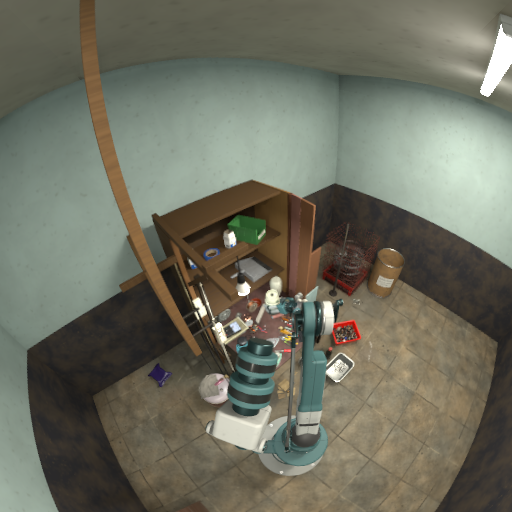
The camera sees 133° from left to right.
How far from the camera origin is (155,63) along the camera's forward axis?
0.903 metres

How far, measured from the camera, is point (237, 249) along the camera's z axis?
0.873 m

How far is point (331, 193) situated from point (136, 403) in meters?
3.490

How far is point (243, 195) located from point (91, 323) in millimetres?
1578

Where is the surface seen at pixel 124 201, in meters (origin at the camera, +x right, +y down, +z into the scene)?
(-0.275, -0.114, 0.397)

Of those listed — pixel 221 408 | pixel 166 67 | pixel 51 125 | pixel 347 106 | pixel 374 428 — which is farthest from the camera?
pixel 347 106

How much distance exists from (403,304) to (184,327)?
2709 millimetres

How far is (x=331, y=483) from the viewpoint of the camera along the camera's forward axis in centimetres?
101.3

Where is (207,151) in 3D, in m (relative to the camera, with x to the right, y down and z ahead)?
(-0.359, -0.774, 1.487)

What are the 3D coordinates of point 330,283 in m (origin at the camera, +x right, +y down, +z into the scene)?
(0.963, 0.355, 2.735)

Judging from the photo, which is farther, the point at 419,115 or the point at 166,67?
the point at 419,115

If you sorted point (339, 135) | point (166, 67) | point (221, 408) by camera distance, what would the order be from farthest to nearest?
point (339, 135), point (166, 67), point (221, 408)

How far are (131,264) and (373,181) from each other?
2738mm

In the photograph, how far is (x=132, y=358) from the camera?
1.838 meters

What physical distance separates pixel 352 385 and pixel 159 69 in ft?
9.624

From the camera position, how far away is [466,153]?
4.258 feet

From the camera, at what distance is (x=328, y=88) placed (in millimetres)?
1920

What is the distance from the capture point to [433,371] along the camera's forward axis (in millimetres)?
1585

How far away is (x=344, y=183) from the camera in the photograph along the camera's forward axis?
2.729 meters

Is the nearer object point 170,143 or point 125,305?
point 170,143

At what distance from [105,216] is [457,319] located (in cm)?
388.5

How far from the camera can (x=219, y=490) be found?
103.4 cm

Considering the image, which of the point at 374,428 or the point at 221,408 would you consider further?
the point at 374,428
